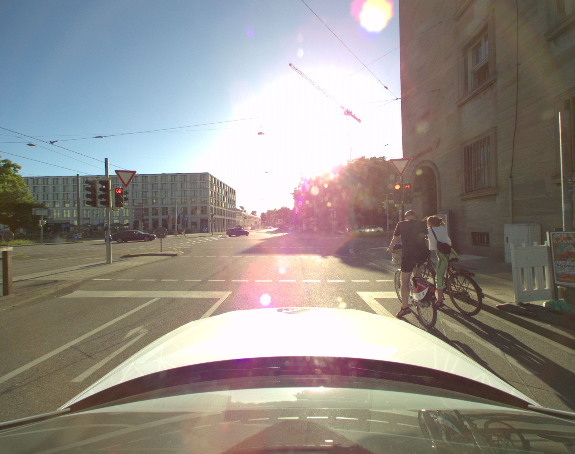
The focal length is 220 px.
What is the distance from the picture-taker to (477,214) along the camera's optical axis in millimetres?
8708

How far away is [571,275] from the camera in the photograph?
345 cm

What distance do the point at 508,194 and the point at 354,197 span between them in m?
35.0

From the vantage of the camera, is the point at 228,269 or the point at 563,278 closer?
the point at 563,278

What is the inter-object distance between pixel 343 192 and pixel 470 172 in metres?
35.1

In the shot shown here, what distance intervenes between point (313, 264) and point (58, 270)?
9.82 metres

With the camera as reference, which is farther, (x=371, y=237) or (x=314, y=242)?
(x=371, y=237)

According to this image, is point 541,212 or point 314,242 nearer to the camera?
point 541,212

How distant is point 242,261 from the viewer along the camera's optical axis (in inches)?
385

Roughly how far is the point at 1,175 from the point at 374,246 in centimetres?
6739

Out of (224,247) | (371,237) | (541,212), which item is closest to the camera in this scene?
(541,212)

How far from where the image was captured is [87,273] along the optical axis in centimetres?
725

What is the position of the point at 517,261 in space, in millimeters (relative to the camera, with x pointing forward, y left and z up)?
(3688, -3877, -601)

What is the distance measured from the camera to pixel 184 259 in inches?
407

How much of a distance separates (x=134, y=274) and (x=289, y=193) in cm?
4641

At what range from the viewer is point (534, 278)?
3700mm

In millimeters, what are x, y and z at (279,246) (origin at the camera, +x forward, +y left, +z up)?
(16970, 936, -1633)

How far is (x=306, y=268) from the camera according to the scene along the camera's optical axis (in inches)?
319

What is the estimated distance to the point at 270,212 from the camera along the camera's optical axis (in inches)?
3121

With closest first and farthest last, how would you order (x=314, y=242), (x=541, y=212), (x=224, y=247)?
(x=541, y=212) → (x=224, y=247) → (x=314, y=242)

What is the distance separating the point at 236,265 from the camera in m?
8.84

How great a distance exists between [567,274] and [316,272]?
17.4 ft

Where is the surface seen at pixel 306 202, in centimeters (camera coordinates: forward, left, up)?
(4681, -335, 496)
